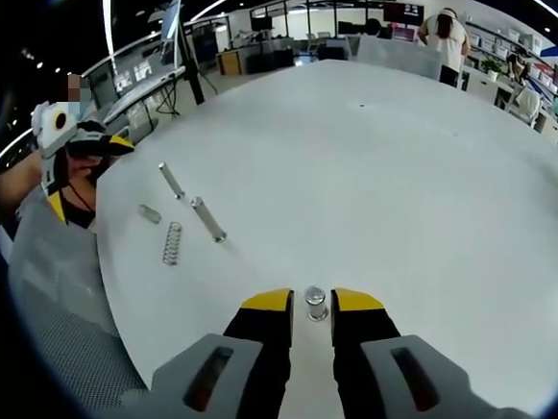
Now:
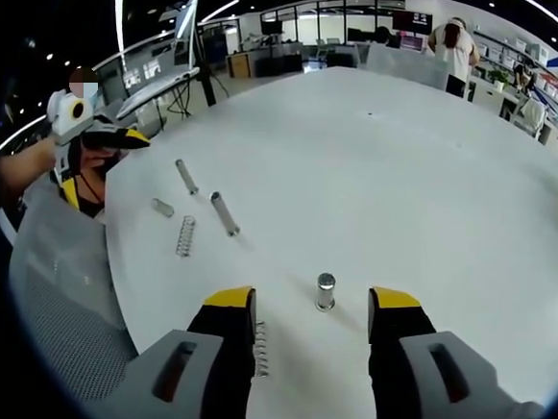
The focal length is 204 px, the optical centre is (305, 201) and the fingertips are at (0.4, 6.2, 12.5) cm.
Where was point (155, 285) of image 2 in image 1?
[145, 295]
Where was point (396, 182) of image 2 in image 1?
[391, 175]
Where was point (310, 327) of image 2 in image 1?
[301, 334]
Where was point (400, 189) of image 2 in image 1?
[395, 183]
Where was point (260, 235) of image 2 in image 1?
[247, 240]
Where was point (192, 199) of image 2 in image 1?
[179, 203]
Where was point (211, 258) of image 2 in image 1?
[199, 266]
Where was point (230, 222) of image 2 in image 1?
[216, 228]
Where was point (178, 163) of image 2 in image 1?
[162, 168]
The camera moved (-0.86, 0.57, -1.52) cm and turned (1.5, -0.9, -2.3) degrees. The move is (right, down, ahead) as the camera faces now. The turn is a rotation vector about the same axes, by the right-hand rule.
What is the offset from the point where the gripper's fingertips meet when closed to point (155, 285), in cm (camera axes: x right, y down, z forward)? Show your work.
Match in image 1: (145, 295)
Lens distortion: too large to triangulate
Depth: about 17.3 cm
Right of the camera: about -17.5 cm
Down from the camera: about 9.9 cm
Offset = (right, down, depth) - fingertips = (-17.5, 9.9, 17.3) - (0.4, 6.2, 12.5) = (-17.9, 3.7, 4.8) cm
Between the fingers? no
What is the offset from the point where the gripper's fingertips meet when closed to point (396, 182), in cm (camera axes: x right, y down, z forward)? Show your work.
Match in image 1: (391, 175)
Lens distortion: small
Corrected for the turn = (391, 175) rotated by (-1.5, 0.9, 2.3) degrees = (395, 184)
Parallax in y = 184 - 182 = 2 px, too small to triangulate
Depth: about 27.0 cm
Right of the camera: about 12.9 cm
Down from the camera: about -2.7 cm
Offset = (right, down, depth) - fingertips = (12.9, -2.7, 27.0) - (0.4, 6.2, 12.5) = (12.5, -8.9, 14.5) cm
Between the fingers? no
